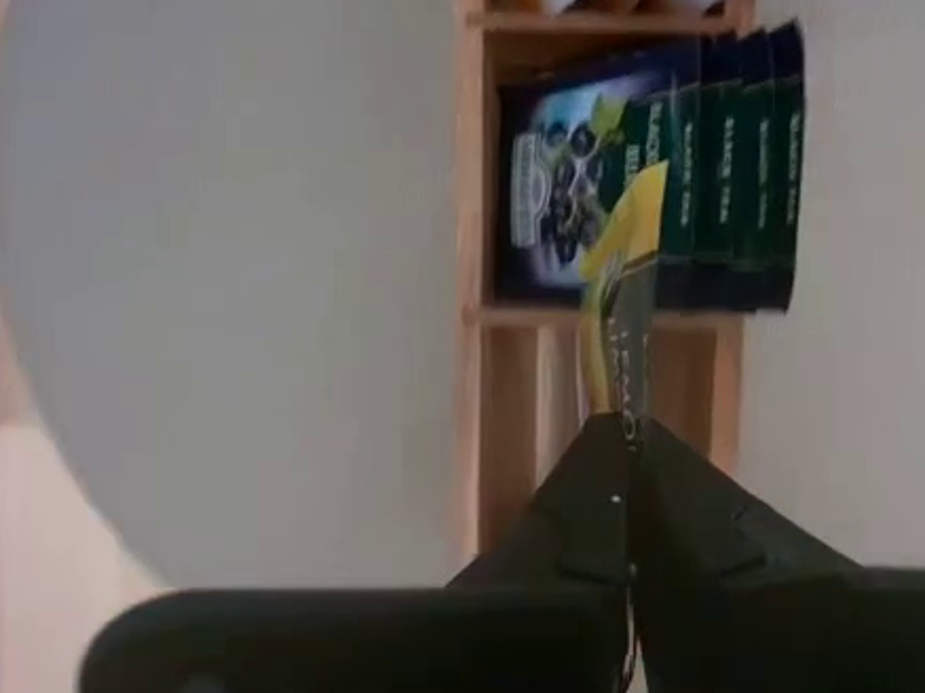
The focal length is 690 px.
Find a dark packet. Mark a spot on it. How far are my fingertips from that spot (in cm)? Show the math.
Where the fingertips would meet: at (622, 448), depth ≈ 10.9 cm
Dark packet: at (784, 39), depth ≈ 15.5 cm
Ahead = object depth - fingertip depth = 15.5 - 10.9 = 4.6 cm
Right of the fingertips ≈ 4.1 cm
Down from the fingertips ≈ -8.5 cm
Straight-line distance = √(ahead² + right² + down²) = √(4.6² + 4.1² + (-8.5)²) = 10.5 cm
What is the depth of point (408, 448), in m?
0.235
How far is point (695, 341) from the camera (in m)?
0.204
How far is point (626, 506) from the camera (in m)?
0.075
